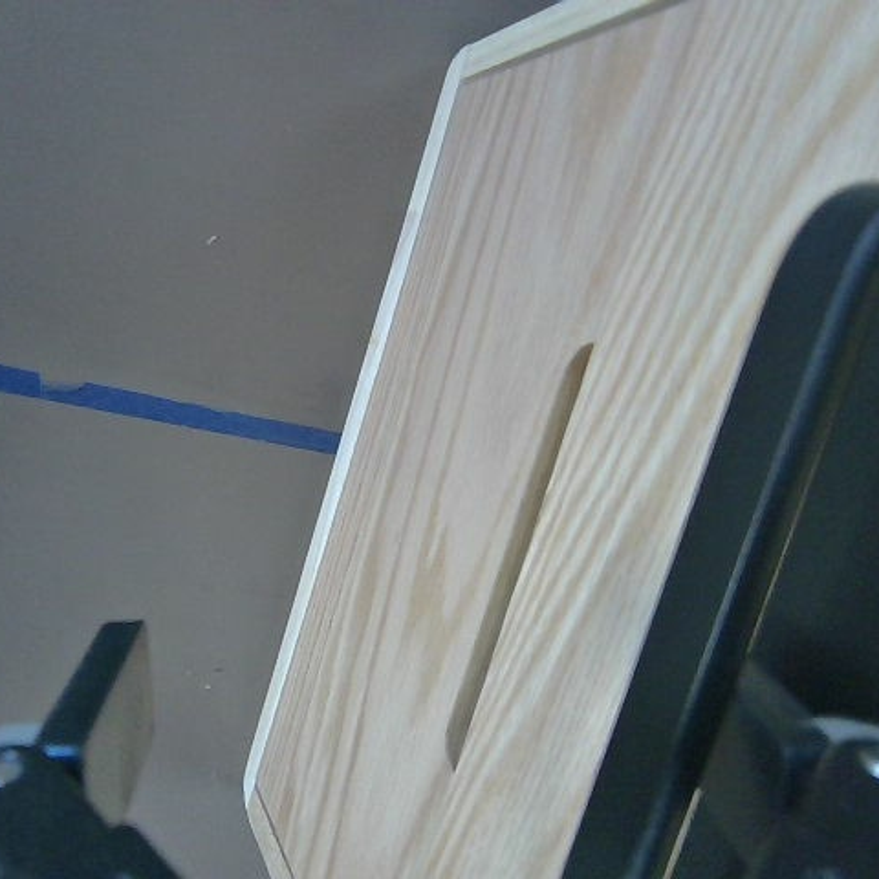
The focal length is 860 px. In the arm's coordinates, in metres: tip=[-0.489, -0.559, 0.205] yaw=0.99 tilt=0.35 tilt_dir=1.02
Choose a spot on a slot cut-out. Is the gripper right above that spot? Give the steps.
Slot cut-out: at (519, 552)
Going straight down, the gripper lands at: (211, 440)
Error right in the picture ≈ 0.058 m
Error up in the picture ≈ -0.008 m
Picture right, in the arm's axes = (cos(yaw), sin(yaw)) = (cos(0.99), sin(0.99)) = (0.549, 0.836)
Picture up, in the arm's axes = (-sin(yaw), cos(yaw)) = (-0.836, 0.549)
Move = error right × picture right + error up × picture up = 0.058 × (0.549, 0.836) + (-0.008) × (-0.836, 0.549) = (0.039, 0.044) m
New position = tip + move = (-0.489, -0.559) + (0.039, 0.044) = (-0.450, -0.515) m
Distance to move = √(0.039² + 0.044²) = 0.059 m
Lined up (within 0.02 m)? 0.059 ≥ 0.02, so no
